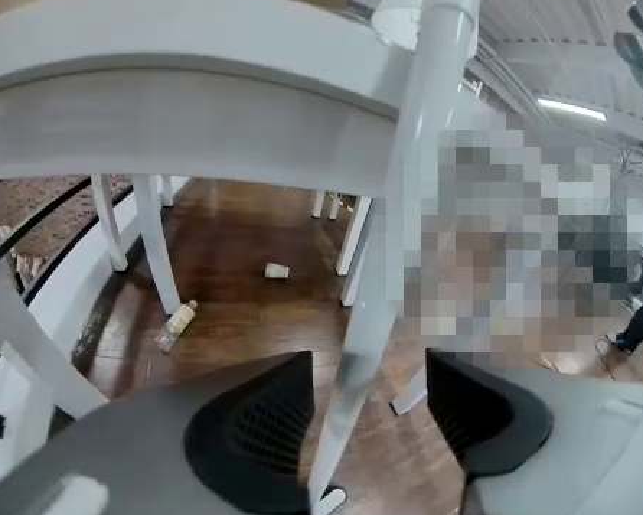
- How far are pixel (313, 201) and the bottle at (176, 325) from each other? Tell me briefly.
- 161.6 cm or so.
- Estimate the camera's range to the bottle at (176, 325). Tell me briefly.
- The depth is 71.8 cm.
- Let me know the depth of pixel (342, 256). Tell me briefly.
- Around 115.9 cm.
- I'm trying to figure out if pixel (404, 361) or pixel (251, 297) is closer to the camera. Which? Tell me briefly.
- Pixel (404, 361) sits closer.
